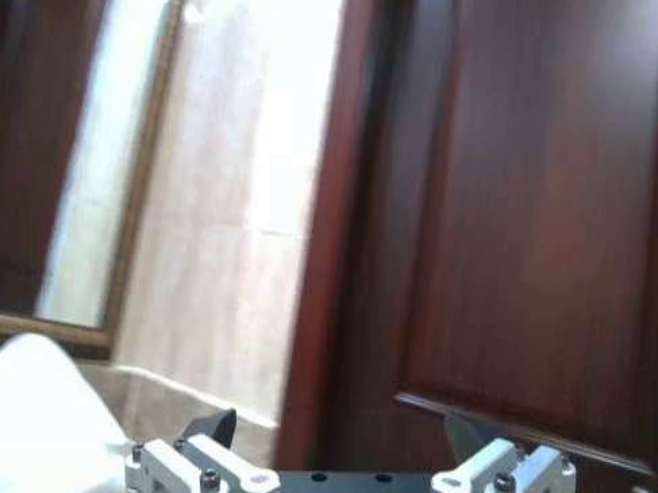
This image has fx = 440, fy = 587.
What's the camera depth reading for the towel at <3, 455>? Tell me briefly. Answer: Approximately 49.7 cm.
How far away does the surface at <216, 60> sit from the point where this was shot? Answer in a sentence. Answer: I'd say 105.0 cm.
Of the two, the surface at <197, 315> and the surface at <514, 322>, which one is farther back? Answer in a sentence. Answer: It would be the surface at <197, 315>.
